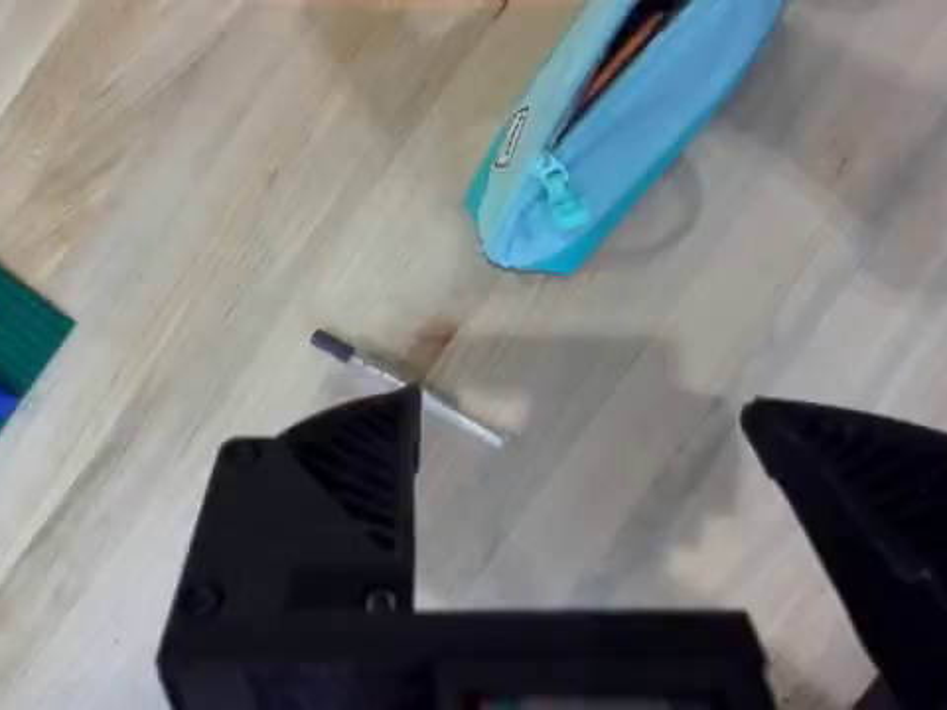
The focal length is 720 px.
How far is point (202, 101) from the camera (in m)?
0.45
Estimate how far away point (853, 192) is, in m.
0.40
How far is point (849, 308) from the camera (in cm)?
39.6
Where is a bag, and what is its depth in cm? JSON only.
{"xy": [644, 70], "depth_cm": 32.4}
